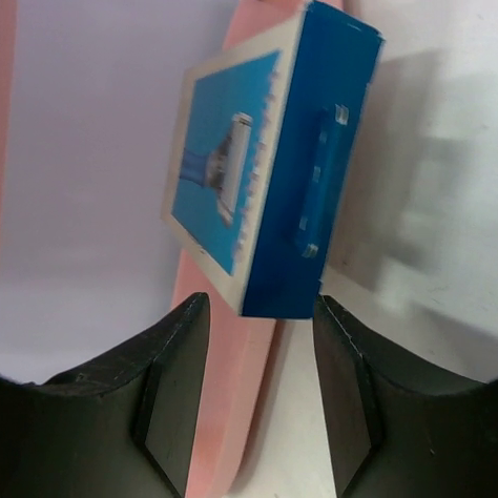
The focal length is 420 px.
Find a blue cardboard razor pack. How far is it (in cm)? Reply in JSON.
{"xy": [269, 113], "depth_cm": 15.6}
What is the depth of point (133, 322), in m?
0.528
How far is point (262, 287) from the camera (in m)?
0.159
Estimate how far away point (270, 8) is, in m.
0.259
